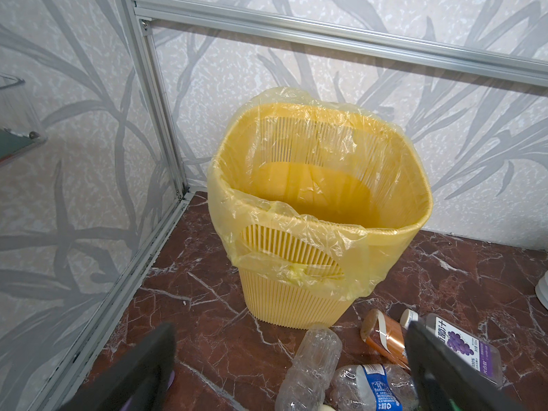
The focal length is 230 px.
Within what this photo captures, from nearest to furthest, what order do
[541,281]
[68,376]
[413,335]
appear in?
[413,335] → [68,376] → [541,281]

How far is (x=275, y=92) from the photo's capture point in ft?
1.234

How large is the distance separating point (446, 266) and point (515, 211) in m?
0.241

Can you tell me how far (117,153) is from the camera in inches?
18.81

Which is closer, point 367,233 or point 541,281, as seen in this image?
point 367,233

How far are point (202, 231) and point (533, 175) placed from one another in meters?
0.790

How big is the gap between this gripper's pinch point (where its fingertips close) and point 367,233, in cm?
13.8

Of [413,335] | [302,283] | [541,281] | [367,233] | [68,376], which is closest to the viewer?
[413,335]

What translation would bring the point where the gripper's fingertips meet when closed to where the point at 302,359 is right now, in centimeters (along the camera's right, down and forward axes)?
(3.9, 16.9, 25.5)

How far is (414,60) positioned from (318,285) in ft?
1.260

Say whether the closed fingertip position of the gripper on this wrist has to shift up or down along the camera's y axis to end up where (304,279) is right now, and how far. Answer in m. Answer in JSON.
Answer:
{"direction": "down", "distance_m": 0.028}

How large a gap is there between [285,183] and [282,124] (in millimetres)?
116

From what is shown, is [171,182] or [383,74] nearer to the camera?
[383,74]

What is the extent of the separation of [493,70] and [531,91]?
0.398 ft

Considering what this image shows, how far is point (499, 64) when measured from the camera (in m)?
0.356

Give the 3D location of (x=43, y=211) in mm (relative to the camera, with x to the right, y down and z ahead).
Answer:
(-340, 8, 367)

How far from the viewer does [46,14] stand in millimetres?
325

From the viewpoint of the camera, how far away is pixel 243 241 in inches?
9.21

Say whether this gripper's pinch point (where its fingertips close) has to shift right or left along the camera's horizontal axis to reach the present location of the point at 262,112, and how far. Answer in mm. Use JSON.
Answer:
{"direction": "left", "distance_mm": 24}

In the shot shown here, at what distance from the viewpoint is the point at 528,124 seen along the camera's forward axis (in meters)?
0.430

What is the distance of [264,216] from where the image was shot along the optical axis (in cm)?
20.8

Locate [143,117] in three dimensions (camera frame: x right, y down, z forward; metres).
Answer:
(-0.285, -0.181, 0.527)

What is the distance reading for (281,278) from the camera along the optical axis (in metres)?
0.268

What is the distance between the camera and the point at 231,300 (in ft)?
1.520

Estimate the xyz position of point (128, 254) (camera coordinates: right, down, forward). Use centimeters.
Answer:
(-33.1, 10.6, 55.6)

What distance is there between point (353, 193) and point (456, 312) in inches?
13.07
